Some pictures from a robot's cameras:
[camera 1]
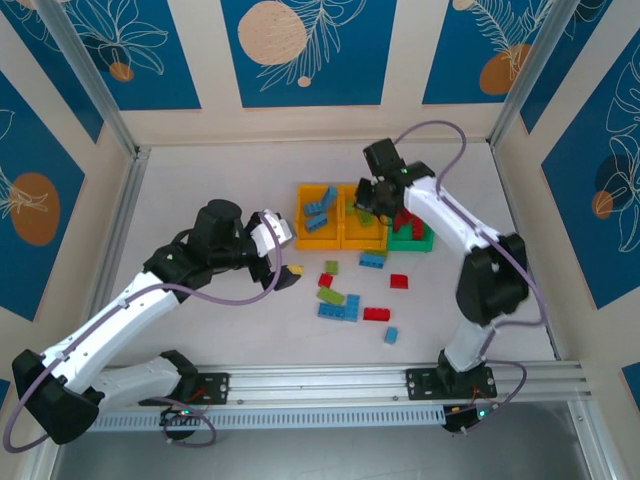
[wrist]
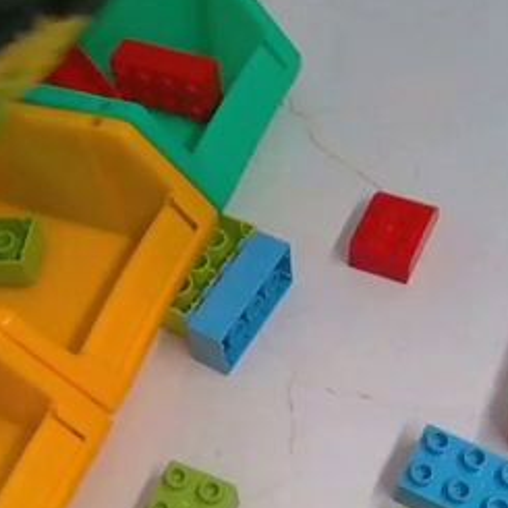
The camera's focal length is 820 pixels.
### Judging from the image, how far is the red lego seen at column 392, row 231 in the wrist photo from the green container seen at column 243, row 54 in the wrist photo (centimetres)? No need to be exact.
That's roughly 14 centimeters.

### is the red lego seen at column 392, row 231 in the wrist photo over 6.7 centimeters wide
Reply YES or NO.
NO

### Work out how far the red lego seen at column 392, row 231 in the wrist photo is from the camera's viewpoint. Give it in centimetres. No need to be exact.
Depth: 40 centimeters.

